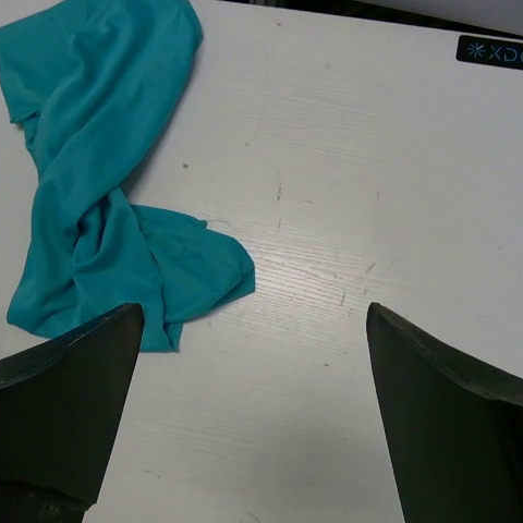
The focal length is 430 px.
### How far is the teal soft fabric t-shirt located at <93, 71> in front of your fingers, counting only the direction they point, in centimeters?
The approach depth from the fingertips to the teal soft fabric t-shirt located at <93, 71> is about 38.9 cm.

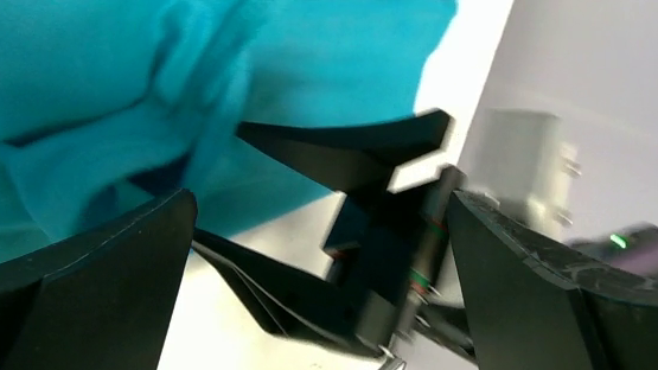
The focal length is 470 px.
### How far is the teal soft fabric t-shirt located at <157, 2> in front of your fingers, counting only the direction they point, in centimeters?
The approach depth from the fingertips to the teal soft fabric t-shirt located at <157, 2> is about 8.5 cm.

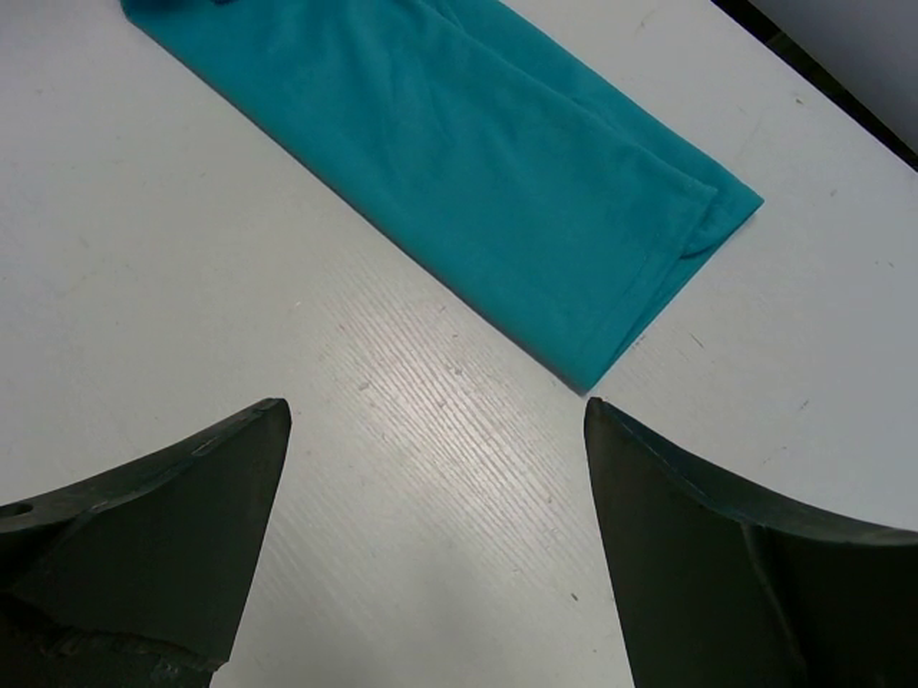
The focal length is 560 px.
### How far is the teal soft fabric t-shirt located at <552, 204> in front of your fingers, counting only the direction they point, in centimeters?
The approach depth from the fingertips to the teal soft fabric t-shirt located at <552, 204> is about 23.0 cm.

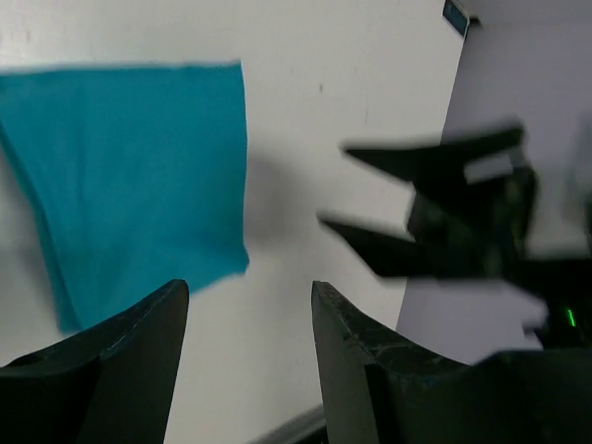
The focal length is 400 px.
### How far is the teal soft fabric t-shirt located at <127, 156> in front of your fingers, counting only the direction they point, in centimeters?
The approach depth from the fingertips to the teal soft fabric t-shirt located at <127, 156> is about 14.6 cm.

